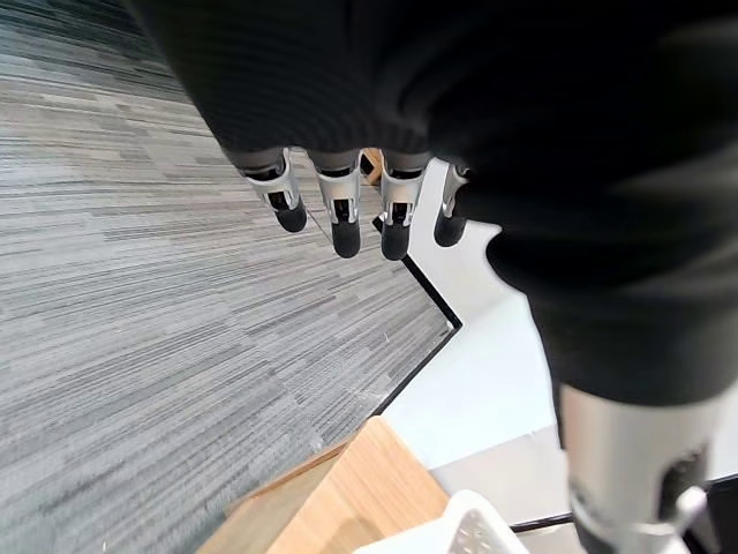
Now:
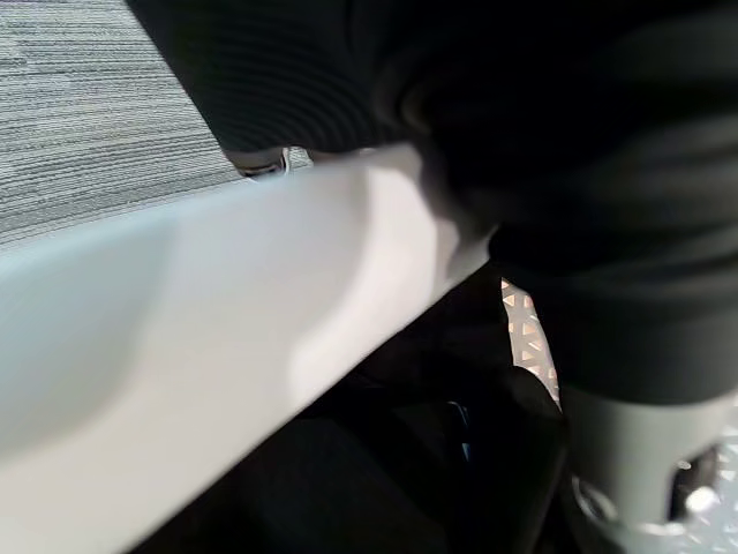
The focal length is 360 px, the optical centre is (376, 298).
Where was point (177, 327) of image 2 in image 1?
out of view
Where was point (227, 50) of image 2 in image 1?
on the gripper
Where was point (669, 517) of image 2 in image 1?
on the gripper
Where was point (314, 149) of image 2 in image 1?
on the gripper
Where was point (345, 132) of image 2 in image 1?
on the gripper
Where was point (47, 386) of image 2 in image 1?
out of view
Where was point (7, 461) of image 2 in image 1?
out of view
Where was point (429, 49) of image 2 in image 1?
on the gripper
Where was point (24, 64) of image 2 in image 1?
out of view
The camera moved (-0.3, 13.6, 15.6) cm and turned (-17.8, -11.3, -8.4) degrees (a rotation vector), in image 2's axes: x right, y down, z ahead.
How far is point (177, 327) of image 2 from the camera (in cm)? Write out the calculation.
Match in image 1: out of view, so can't triangulate
Estimated depth ≈ 6.5 cm
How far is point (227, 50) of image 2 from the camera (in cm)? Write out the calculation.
Match in image 1: it moves with the camera, so can't triangulate
Estimated depth ≈ 7.2 cm
